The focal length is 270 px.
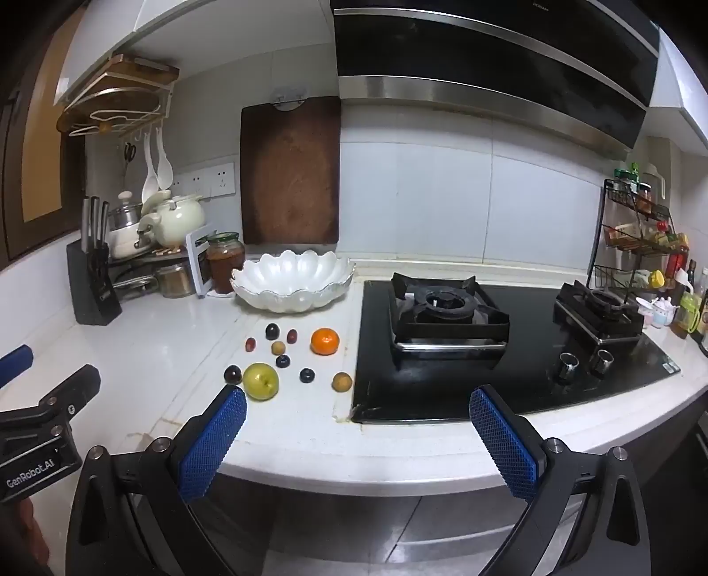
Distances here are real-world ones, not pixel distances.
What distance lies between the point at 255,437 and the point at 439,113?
0.76 m

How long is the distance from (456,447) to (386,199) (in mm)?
585

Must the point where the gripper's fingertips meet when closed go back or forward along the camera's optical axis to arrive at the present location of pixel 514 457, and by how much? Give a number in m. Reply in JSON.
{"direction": "back", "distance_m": 0.064}

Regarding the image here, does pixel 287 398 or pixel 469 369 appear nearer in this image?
pixel 287 398

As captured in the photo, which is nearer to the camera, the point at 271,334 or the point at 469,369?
the point at 469,369

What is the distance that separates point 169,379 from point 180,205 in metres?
0.45

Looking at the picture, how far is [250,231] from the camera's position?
2.242 feet

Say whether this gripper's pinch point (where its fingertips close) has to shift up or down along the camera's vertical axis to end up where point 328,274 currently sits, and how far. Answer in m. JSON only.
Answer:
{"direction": "up", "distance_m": 0.113}

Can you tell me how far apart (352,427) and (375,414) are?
0.103 ft

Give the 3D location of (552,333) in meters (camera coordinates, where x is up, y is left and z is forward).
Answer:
(-0.059, -0.399, 0.457)

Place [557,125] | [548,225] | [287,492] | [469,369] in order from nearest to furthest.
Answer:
[287,492] → [469,369] → [557,125] → [548,225]

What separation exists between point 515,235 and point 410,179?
0.34 meters

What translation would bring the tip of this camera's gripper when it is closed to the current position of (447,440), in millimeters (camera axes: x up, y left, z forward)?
(-118, -101, 145)

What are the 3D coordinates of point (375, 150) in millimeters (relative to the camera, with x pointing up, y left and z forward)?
(383, -45, 602)

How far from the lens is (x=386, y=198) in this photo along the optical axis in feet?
2.16

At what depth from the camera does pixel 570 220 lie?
2.044 feet

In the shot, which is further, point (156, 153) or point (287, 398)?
point (156, 153)

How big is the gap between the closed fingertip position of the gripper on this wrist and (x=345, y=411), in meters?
0.21

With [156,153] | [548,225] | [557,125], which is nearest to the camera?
[557,125]

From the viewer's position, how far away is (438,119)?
1.802 feet

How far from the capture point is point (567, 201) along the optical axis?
0.60 m

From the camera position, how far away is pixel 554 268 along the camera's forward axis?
696 mm

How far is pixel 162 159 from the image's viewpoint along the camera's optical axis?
0.52m

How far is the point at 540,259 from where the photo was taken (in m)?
0.69

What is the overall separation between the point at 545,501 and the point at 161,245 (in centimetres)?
81.2

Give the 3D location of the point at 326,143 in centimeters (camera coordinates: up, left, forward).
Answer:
(38.9, 7.5, 57.4)

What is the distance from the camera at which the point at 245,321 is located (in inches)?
20.51
